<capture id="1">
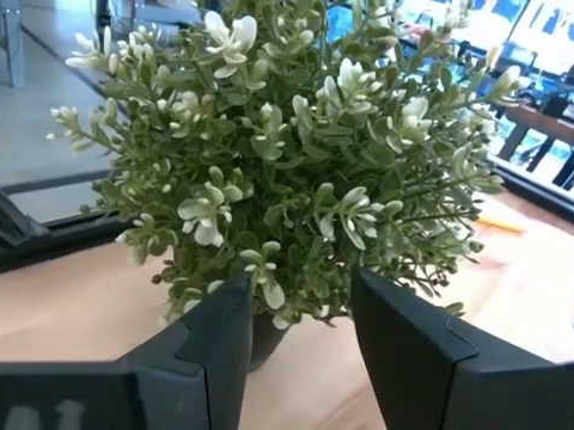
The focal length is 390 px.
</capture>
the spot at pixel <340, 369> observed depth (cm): 26.3
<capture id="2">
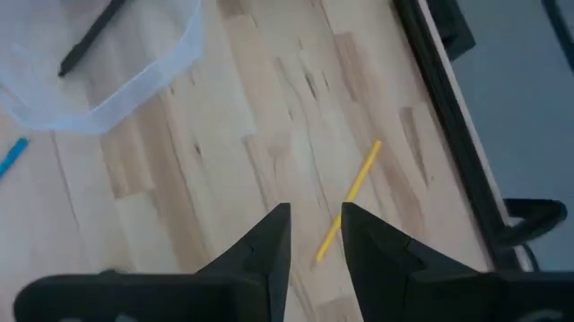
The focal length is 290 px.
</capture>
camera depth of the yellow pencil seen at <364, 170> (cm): 35.6
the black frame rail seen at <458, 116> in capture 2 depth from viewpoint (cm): 36.6
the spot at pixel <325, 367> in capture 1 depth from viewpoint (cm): 26.0
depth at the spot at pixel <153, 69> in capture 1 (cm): 15.6
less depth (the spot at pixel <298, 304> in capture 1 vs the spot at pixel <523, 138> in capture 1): spot at pixel <298, 304> in capture 1
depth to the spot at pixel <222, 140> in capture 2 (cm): 34.3
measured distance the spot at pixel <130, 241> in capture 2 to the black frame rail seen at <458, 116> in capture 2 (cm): 41.7
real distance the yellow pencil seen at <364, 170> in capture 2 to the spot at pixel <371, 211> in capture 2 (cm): 4.9
